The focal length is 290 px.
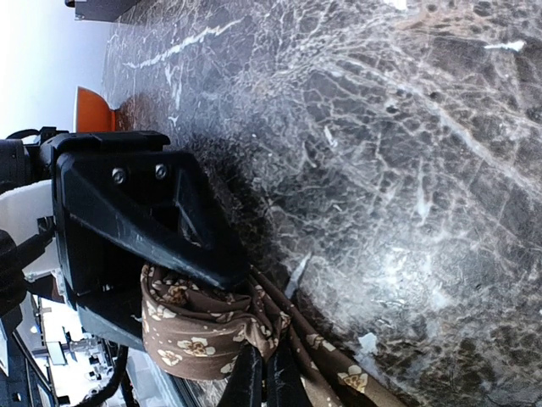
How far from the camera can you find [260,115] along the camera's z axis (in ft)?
0.326

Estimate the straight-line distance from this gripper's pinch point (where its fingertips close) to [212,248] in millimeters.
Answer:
41

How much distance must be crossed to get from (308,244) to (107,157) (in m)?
0.086

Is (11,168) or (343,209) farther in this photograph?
(11,168)

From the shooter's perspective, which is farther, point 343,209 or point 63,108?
point 63,108

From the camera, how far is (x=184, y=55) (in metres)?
0.151

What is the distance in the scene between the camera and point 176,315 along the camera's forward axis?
0.273 ft

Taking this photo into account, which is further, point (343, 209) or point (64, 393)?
point (64, 393)

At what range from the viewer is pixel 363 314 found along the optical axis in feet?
0.232

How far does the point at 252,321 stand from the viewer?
0.277 ft

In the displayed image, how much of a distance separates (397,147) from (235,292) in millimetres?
69

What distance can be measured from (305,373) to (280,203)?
55 mm

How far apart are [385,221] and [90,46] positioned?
2.275 feet

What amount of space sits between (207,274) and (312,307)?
0.034 meters

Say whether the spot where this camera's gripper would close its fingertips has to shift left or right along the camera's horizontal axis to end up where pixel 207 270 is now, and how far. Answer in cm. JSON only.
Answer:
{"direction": "left", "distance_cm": 1.8}

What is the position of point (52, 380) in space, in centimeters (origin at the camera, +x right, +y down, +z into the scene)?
(-241.7, 201.5, 228.4)

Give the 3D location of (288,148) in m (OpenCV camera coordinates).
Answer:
(0.008, -0.017, 0.089)

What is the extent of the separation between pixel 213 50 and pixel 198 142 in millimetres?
46

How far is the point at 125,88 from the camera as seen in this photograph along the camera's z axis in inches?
11.33

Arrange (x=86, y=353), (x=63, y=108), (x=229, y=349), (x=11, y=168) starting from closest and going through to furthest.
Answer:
(x=229, y=349) < (x=11, y=168) < (x=63, y=108) < (x=86, y=353)

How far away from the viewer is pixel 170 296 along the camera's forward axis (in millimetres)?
88

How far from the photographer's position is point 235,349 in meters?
0.086

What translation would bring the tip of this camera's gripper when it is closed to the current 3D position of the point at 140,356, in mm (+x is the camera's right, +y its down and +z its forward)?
(-173, 162, 251)

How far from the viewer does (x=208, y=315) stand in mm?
86

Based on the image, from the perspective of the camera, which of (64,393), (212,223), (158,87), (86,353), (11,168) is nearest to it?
(212,223)

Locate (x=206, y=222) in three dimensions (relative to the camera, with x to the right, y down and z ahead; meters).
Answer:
(-0.021, 0.007, 0.107)

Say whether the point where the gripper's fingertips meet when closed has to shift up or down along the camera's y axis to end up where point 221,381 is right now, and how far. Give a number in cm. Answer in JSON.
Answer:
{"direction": "down", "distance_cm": 5.2}
